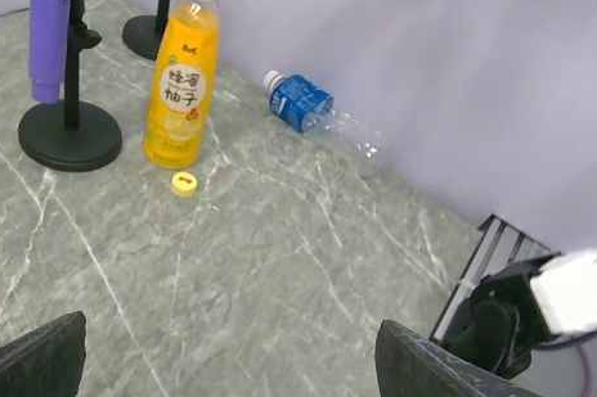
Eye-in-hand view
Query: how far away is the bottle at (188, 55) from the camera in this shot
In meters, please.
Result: Its depth is about 0.498 m.
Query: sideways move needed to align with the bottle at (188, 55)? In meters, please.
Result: About 0.061 m to the left, I think.
